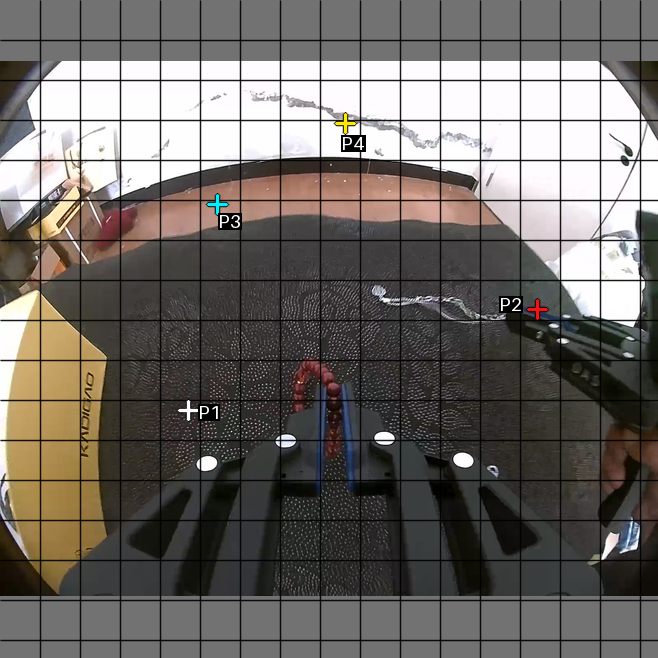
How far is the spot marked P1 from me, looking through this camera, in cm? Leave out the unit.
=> 16.4
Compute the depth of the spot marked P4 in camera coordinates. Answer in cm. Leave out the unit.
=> 100.5
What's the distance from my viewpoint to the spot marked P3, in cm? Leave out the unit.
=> 104.2
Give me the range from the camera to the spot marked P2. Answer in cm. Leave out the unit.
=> 25.5
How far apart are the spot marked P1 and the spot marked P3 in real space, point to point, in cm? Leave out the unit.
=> 118.6
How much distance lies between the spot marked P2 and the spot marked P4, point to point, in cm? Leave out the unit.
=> 130.1
